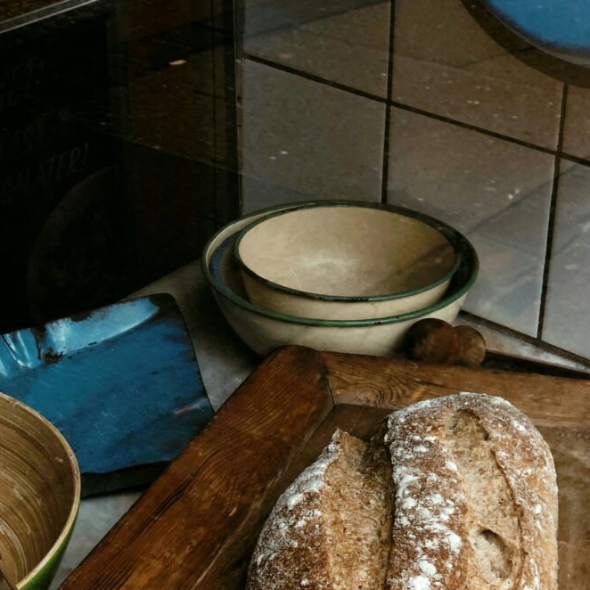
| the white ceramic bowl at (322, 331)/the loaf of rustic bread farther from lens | the white ceramic bowl |
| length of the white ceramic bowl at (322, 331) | 23 cm |
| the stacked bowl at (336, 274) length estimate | 27 cm |
